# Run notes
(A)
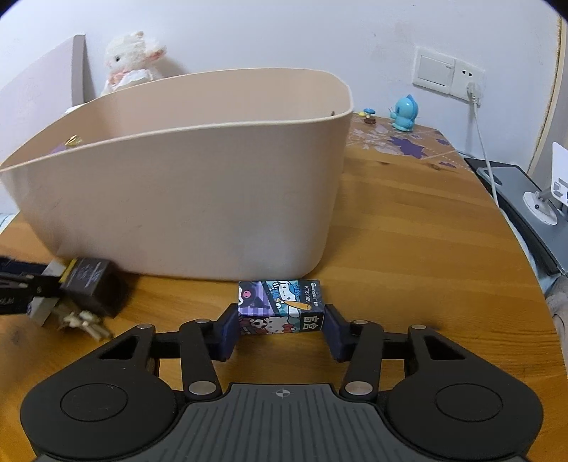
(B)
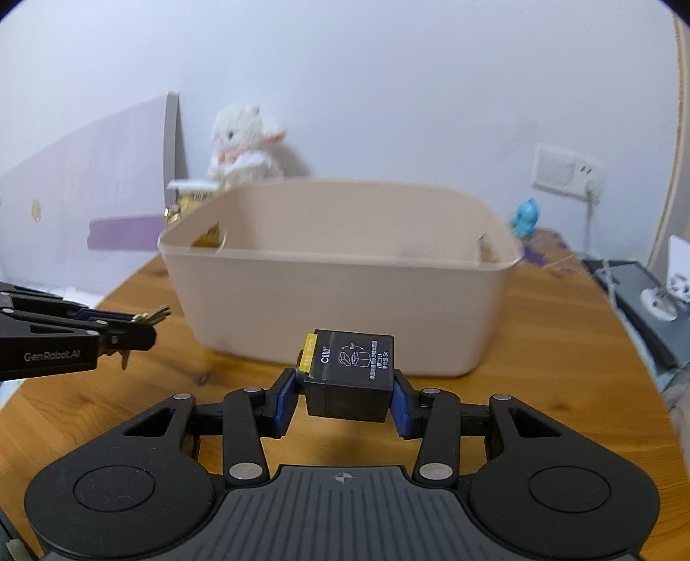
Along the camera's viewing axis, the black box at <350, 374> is twelve centimetres out.
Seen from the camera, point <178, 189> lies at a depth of forty-seven centimetres.
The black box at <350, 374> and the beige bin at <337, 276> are nine centimetres apart.
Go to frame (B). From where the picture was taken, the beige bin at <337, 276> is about twenty centimetres away.
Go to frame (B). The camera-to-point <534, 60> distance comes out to thirty-nine centimetres.
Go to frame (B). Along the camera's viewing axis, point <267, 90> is fifty-three centimetres out.
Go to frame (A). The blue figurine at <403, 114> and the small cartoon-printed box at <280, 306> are forty-four centimetres apart.
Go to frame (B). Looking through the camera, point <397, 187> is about thirty-five centimetres away.
